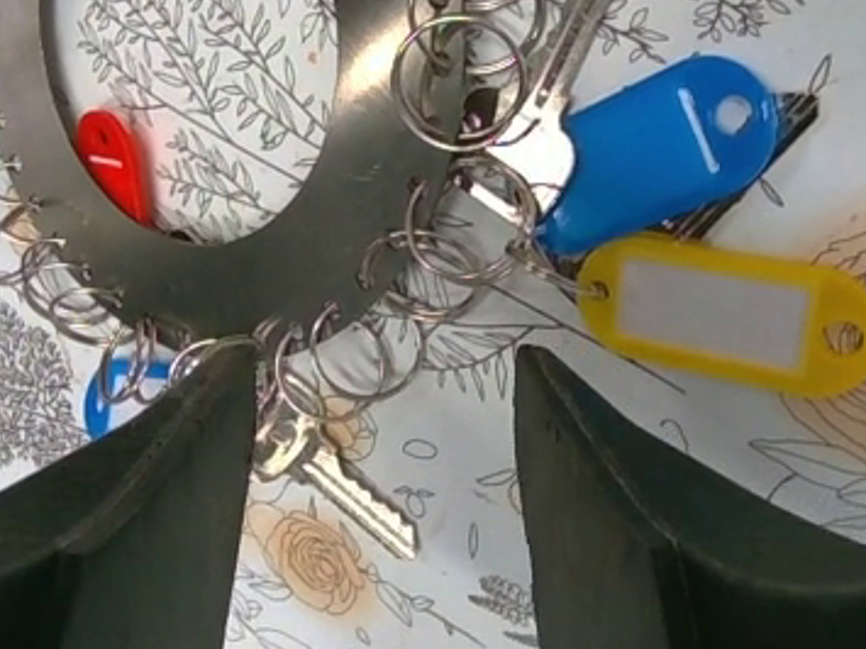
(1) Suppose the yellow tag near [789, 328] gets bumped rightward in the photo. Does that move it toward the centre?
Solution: No.
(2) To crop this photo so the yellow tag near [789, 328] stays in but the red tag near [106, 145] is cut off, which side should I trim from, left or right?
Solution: Left.
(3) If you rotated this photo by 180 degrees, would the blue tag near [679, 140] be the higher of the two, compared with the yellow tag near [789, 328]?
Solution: No.
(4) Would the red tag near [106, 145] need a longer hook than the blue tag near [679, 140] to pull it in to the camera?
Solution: Yes.
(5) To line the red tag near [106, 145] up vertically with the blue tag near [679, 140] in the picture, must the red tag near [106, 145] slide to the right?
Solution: Yes.
